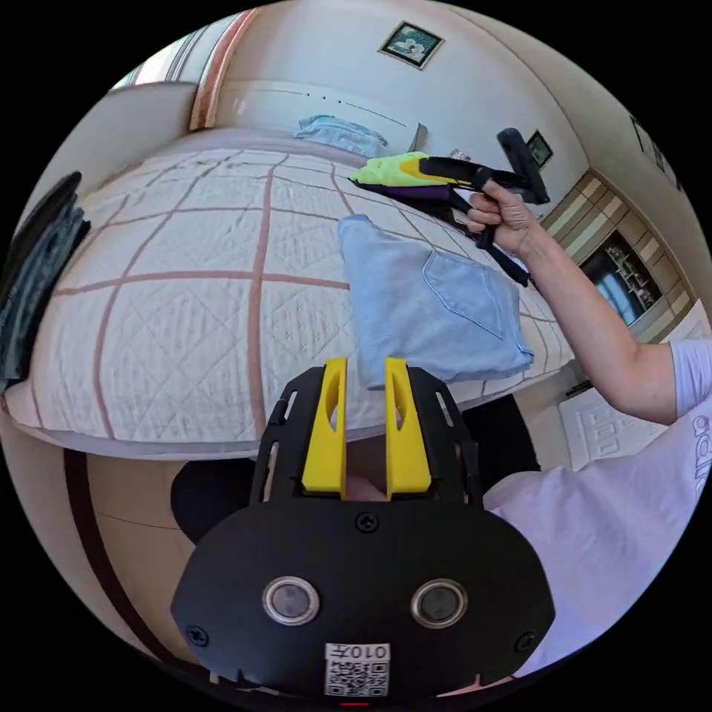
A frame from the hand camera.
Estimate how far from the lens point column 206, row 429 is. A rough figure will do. 0.19m
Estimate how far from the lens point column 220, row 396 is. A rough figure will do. 0.19m
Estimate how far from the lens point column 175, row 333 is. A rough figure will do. 0.18m
